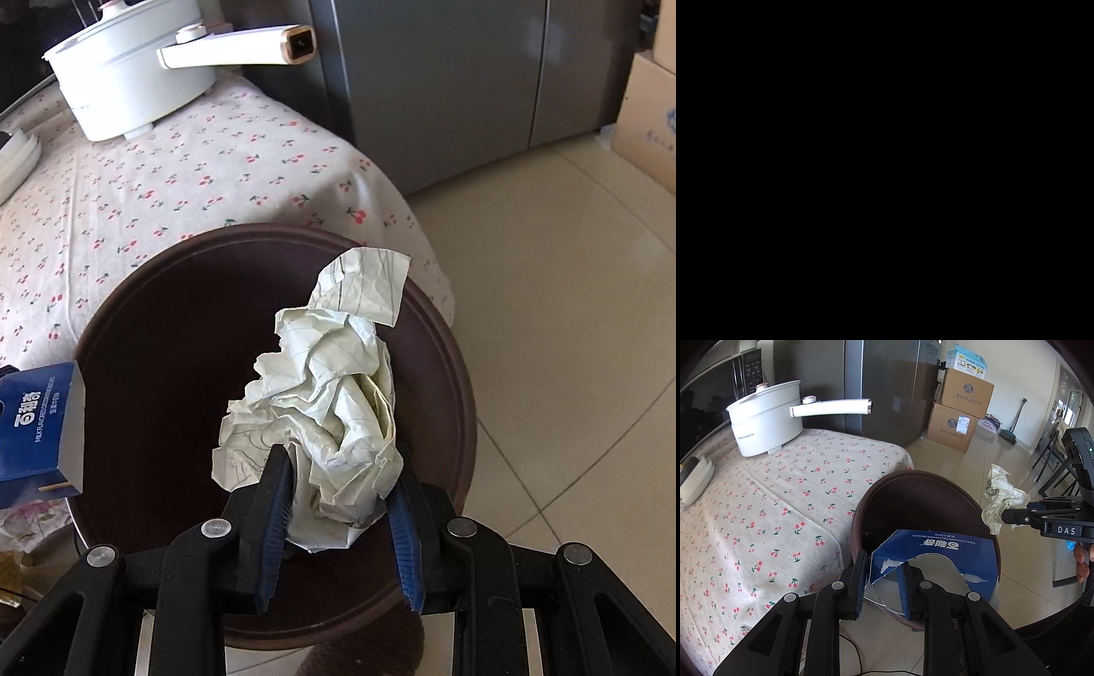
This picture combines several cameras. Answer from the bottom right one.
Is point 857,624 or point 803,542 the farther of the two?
point 857,624

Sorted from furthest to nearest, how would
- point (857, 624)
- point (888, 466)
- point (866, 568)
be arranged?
point (857, 624), point (888, 466), point (866, 568)

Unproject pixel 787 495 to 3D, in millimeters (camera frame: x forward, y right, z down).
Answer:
(225, -156, -31)

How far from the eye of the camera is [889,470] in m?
0.281

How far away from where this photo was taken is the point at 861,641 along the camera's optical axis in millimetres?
333

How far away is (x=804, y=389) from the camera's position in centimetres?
43.6

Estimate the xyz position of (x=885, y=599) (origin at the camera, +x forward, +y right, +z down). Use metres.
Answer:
(0.112, 0.003, 0.066)

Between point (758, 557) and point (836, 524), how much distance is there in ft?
0.383

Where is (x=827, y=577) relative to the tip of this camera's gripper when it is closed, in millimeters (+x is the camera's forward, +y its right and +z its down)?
(58, -73, 49)

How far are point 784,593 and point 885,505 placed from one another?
200mm

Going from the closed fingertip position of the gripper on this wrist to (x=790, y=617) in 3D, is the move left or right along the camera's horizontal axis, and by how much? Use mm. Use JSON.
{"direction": "left", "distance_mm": 39}

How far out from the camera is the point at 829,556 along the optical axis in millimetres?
178

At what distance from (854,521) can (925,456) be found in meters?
0.846

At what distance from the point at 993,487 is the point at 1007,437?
2.419 meters

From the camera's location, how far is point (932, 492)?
1.005ft

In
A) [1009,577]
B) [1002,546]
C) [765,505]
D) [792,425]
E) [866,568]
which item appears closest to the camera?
[866,568]

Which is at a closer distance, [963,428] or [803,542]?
[803,542]

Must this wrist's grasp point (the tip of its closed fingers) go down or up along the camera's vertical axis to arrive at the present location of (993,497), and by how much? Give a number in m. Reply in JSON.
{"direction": "up", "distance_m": 0.057}

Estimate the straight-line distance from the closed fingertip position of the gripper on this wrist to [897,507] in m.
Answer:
0.178

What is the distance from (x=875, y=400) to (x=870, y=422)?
0.087m

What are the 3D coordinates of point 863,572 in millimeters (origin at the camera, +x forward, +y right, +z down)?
(94, -12, 36)

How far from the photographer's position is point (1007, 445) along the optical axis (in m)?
1.479

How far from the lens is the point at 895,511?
0.993 feet

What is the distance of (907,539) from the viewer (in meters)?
0.125

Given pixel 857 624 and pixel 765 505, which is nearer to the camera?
pixel 765 505

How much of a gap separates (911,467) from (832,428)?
377 millimetres

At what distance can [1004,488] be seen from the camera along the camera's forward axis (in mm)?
155
